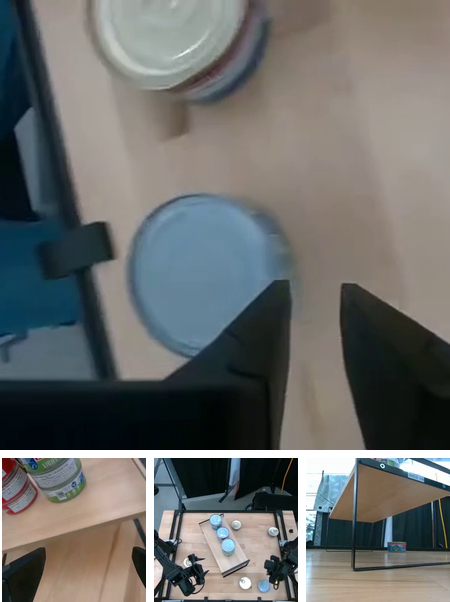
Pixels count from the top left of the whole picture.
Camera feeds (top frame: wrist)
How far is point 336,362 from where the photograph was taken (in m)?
0.21

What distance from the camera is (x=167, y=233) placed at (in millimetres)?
202

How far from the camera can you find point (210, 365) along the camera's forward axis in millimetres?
62

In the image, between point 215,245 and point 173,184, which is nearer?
point 215,245

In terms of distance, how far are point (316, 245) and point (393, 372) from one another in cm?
14.4

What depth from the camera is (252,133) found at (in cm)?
22.3

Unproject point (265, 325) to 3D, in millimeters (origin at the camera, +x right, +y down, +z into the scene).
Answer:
(8, 19, 76)

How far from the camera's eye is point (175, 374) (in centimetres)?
6.2

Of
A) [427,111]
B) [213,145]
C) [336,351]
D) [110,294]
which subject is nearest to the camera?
[427,111]

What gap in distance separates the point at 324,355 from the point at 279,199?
8.7 centimetres

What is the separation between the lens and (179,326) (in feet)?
0.64

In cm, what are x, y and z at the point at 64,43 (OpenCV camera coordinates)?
(-10.1, -11.6, 27.5)

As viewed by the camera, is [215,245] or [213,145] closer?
[215,245]

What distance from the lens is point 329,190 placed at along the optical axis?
0.21m

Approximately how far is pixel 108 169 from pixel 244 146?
0.301 ft

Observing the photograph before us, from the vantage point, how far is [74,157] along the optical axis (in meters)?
0.28

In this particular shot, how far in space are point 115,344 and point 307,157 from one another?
0.17 meters
